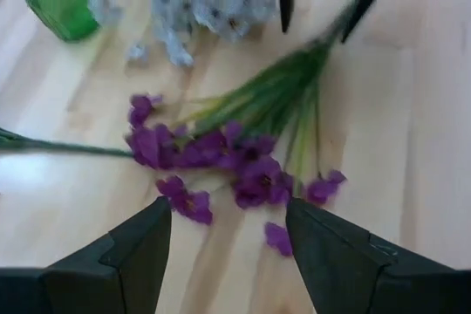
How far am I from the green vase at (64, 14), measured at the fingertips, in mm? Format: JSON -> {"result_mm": 298}
